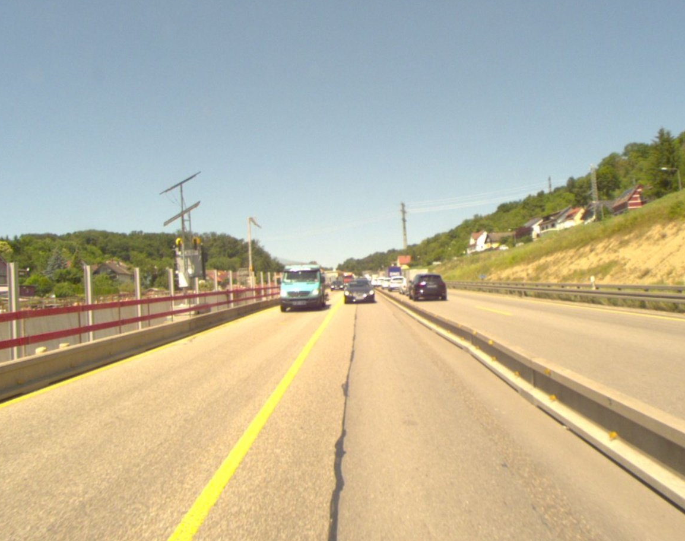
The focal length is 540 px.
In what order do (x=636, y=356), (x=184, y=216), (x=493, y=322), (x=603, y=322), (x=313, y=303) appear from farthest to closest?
1. (x=313, y=303)
2. (x=184, y=216)
3. (x=493, y=322)
4. (x=603, y=322)
5. (x=636, y=356)

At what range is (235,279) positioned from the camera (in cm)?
4792

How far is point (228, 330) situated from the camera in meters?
18.4

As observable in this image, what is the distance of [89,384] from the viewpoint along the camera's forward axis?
9310 mm

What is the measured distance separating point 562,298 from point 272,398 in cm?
2259

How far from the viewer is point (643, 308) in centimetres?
1914

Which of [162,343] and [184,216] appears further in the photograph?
[184,216]

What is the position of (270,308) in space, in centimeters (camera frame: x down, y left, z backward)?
(216, 398, -2994)

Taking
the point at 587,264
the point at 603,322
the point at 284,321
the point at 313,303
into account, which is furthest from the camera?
the point at 587,264

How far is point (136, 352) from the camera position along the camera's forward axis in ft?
40.1

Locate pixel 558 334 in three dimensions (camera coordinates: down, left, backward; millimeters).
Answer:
(1655, -5559, -13751)

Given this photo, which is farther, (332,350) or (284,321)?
(284,321)

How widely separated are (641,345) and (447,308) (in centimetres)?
1431

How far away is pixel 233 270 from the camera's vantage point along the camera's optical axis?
47.9 meters

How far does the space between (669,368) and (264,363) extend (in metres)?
7.19

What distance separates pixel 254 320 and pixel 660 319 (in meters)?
14.9

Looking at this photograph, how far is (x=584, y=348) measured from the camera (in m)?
11.1

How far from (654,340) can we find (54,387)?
12072 mm

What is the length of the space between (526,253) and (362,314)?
1481 inches

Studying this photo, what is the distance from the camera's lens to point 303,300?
25.4 metres

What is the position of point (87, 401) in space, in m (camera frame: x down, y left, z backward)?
(1.94, 3.76, -8.02)

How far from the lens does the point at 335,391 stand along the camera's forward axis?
7835mm
